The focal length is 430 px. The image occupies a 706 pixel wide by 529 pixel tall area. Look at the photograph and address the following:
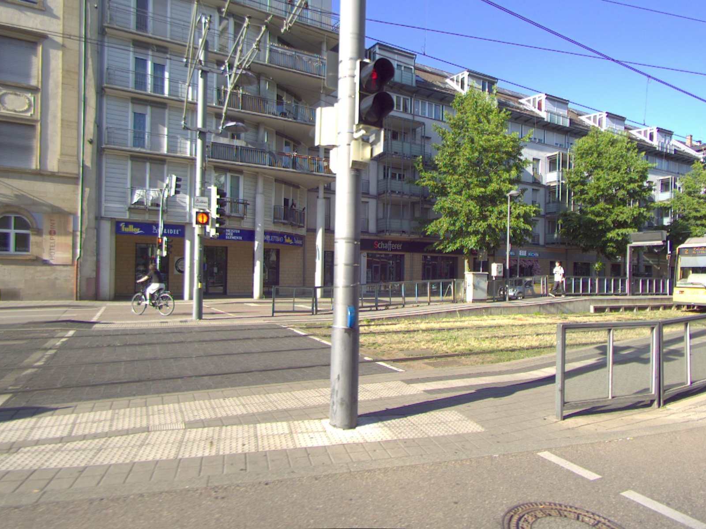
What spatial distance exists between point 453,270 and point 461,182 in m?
9.11

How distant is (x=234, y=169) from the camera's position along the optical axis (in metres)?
24.3

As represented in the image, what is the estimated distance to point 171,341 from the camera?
29.5 feet

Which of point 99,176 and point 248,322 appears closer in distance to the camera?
point 248,322

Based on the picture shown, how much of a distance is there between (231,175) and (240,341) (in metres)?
17.4

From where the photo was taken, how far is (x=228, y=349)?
818cm

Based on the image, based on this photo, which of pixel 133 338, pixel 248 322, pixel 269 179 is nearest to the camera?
pixel 133 338

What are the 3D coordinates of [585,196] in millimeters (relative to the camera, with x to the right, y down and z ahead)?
(19548, -5487, 36257)

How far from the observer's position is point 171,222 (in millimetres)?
25657

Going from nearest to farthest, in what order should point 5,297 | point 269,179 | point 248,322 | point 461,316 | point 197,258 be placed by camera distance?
1. point 248,322
2. point 461,316
3. point 5,297
4. point 269,179
5. point 197,258

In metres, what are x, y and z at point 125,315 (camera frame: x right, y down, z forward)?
(-7.48, 1.61, 14.40)

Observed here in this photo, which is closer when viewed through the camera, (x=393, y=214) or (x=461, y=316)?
(x=461, y=316)

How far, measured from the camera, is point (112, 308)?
17655mm

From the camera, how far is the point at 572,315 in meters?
15.8

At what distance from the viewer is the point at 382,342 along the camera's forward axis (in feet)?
30.0

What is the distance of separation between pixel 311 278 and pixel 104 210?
523 inches

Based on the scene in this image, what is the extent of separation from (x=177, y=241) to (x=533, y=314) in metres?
20.3

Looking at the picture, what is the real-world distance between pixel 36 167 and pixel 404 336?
62.3 feet

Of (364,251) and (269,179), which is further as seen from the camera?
(364,251)

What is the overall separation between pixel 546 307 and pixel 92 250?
20395 millimetres

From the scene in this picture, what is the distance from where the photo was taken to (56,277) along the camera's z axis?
20.1m

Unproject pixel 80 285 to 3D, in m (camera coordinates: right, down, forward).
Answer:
(-12.76, 0.97, 20.52)

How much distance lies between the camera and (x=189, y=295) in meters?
23.2
